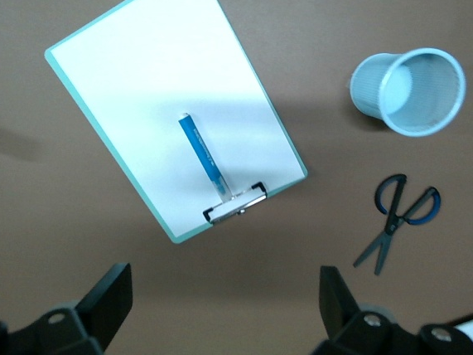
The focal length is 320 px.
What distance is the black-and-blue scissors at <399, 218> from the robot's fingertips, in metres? Approx. 0.383 m
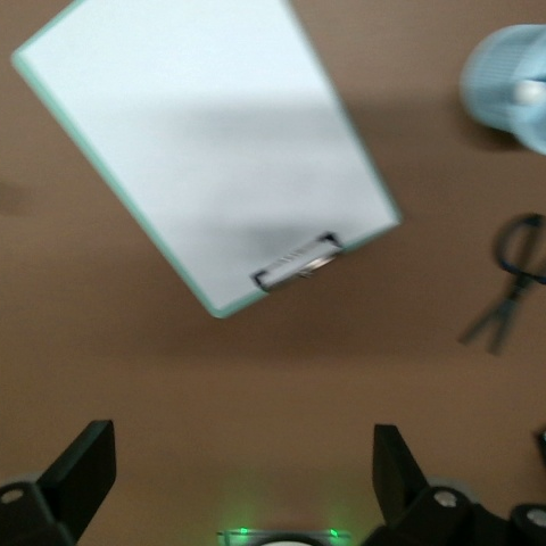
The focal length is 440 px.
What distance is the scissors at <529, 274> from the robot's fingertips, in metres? Approx. 0.403 m
